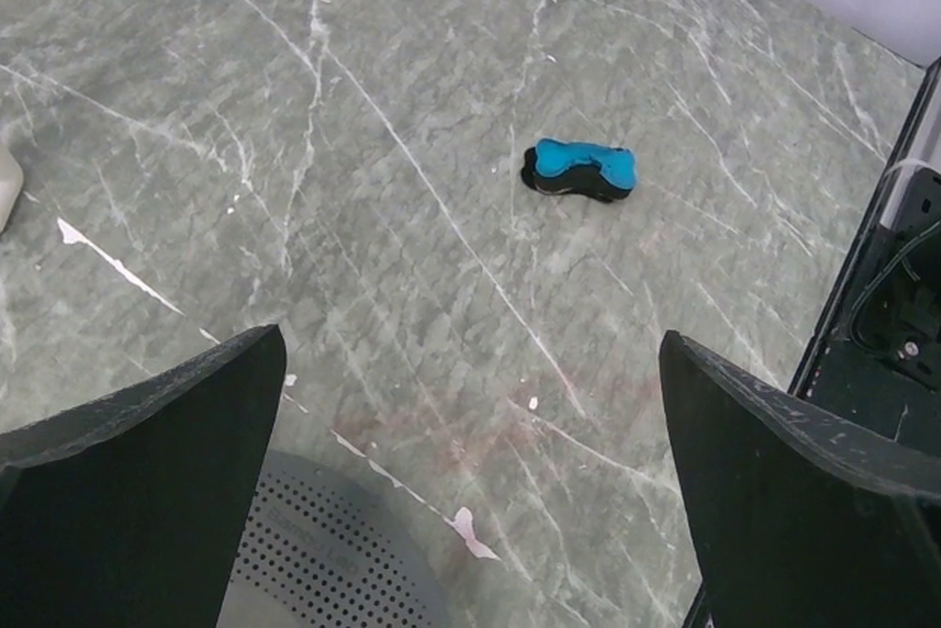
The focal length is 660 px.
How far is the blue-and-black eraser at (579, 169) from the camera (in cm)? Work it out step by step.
True size ~ 3.5 cm
Opposite edges: (576, 192), (583, 142)
Size in pixels = sqrt((583 - 576)**2 + (192 - 142)**2) = 50 px
Depth = focal length * true size / size in pixels = 660 * 3.5 / 50 = 46.2 cm
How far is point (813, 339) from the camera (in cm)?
45.8
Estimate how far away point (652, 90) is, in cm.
54.4
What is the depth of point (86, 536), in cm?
7.8
